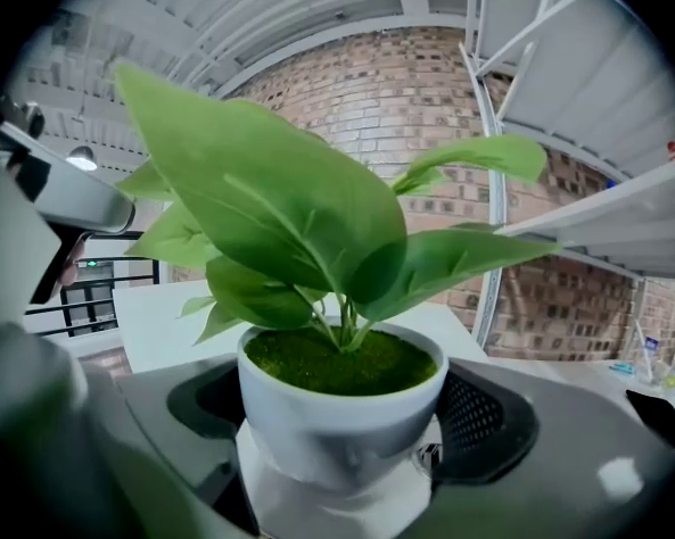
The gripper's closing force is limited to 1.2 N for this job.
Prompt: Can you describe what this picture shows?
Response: A leafy green plant in a white pot sits between dark gripper pads, with a white table, white shelves and a brick wall behind it.

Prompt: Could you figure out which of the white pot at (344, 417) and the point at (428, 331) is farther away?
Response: The point at (428, 331).

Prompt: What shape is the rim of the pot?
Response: Round

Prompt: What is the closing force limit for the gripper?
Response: The closing force limit is 1.2 N.

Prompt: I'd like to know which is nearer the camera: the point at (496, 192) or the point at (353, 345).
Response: The point at (353, 345).

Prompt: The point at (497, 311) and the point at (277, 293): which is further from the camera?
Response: The point at (497, 311).

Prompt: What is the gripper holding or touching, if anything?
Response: A white pot with a green plant

